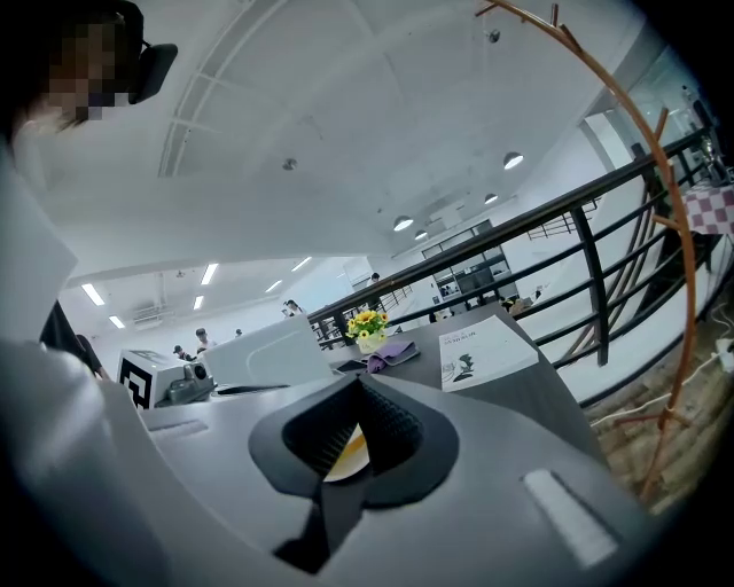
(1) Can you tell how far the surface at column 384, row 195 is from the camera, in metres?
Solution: ~4.4 m.
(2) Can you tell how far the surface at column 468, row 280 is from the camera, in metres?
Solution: ~6.3 m.
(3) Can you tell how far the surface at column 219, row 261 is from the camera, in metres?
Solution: ~1.9 m.
